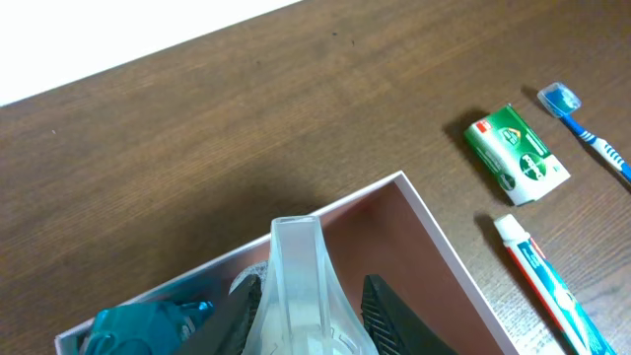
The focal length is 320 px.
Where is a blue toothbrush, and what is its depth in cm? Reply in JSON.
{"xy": [559, 100], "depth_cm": 34.2}
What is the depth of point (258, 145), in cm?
29.1
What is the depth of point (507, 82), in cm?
36.5
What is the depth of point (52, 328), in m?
0.22
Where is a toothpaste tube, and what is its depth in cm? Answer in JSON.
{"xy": [582, 333], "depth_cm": 25.2}
